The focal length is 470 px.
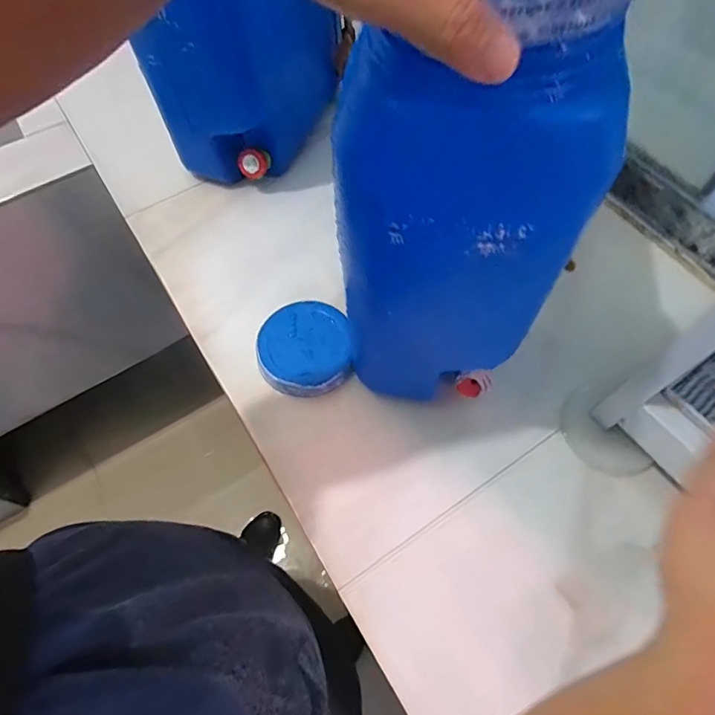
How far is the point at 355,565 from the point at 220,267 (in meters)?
0.42

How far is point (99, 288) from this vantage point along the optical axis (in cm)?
100.5

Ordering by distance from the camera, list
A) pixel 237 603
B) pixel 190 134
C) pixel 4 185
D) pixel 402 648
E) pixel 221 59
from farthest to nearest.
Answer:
pixel 4 185 → pixel 190 134 → pixel 221 59 → pixel 402 648 → pixel 237 603

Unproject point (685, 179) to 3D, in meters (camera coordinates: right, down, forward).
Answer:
(0.414, -0.225, 0.591)

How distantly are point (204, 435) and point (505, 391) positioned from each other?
1.19m

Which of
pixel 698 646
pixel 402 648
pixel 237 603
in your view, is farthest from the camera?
pixel 402 648

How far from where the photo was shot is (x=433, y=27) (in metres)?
0.17

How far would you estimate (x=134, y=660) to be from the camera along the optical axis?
25.9 cm

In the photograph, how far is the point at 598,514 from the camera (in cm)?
49.2

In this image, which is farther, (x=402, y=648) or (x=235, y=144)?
(x=235, y=144)

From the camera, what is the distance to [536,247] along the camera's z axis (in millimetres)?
333

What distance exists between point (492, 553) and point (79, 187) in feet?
2.73

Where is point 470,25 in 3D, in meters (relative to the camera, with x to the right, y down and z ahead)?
(0.043, -0.126, 0.178)

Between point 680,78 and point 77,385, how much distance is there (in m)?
1.25

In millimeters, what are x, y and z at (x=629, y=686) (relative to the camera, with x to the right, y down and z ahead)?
(146, 177, 252)

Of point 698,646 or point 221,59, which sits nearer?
point 698,646

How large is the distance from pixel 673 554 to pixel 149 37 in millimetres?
657

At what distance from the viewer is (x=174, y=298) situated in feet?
2.05

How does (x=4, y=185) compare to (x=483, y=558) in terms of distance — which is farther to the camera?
(x=4, y=185)

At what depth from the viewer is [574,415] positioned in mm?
536

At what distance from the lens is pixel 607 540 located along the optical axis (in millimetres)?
479

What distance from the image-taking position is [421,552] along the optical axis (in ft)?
1.57

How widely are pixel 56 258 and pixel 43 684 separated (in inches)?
34.25
